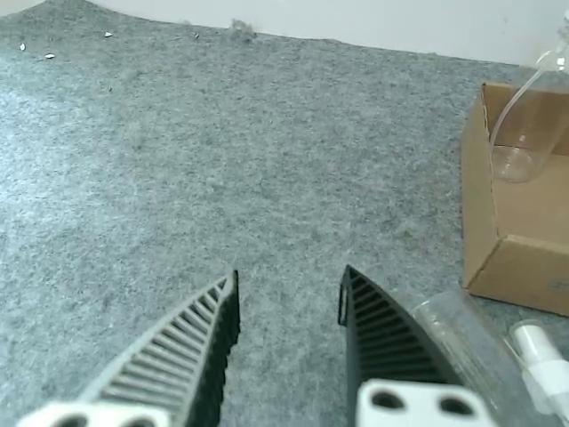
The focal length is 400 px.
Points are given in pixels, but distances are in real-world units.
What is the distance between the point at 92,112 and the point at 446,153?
0.322 metres

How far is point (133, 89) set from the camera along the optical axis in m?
0.399

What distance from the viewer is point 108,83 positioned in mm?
406

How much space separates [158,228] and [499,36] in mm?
418

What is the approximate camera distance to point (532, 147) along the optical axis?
1.042ft

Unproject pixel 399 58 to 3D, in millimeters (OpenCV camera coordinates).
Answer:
(128, -173, 440)

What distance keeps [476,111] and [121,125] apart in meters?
0.306

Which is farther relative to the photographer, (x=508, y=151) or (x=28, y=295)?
(x=508, y=151)

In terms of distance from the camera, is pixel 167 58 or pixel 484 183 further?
pixel 167 58

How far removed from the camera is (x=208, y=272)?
26.5cm

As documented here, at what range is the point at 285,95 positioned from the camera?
1.290ft

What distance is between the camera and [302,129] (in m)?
0.366

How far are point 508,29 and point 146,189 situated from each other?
414 millimetres

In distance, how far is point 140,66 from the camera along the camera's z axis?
42.5 cm

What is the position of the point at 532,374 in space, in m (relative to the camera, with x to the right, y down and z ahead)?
(0.134, 0.084, 0.214)

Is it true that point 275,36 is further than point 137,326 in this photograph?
Yes

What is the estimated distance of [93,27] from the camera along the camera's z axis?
48.1cm
